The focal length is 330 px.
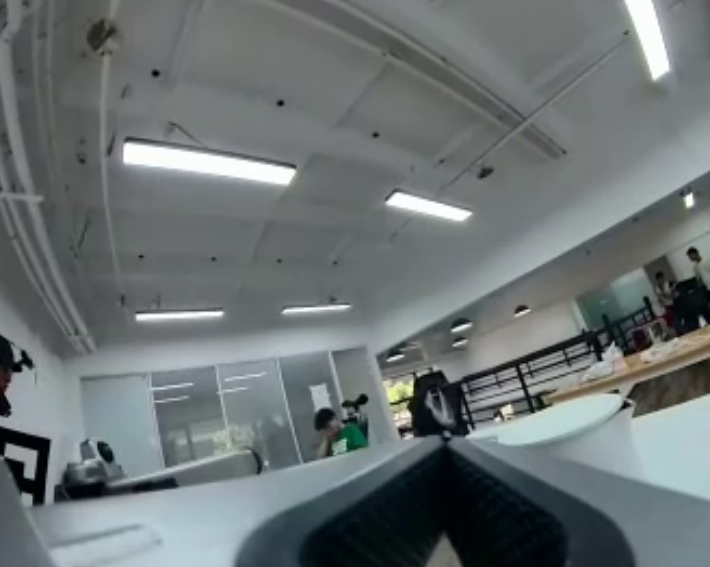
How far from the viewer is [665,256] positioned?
3732mm

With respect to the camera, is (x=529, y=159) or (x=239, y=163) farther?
(x=529, y=159)

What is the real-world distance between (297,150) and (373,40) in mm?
1346

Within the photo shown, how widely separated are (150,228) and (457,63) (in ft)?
12.494

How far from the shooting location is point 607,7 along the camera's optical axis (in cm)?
162.4

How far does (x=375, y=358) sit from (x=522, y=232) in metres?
3.530

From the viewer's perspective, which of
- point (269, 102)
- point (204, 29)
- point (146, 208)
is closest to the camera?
point (204, 29)

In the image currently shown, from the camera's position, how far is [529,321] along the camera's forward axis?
17.052ft

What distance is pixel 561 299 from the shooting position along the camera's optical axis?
15.716 feet

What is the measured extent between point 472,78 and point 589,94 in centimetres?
148.7

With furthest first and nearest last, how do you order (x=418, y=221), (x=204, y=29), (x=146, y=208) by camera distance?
(x=418, y=221) → (x=146, y=208) → (x=204, y=29)

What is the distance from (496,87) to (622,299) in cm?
390.4

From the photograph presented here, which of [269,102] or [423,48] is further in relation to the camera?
[269,102]

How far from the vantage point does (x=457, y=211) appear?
10.753 ft

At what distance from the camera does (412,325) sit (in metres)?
5.863

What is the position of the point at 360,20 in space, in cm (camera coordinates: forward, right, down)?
(185.1, -5.7, -172.3)

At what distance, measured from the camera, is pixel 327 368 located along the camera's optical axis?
19.317 feet

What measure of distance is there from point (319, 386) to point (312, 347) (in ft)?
2.288

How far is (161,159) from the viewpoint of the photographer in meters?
2.005

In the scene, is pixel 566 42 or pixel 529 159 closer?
pixel 566 42

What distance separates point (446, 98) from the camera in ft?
8.897

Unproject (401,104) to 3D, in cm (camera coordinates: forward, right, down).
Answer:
(274.8, 36.0, -162.4)

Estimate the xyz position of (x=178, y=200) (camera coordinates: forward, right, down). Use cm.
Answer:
(356.7, -197.9, -89.6)
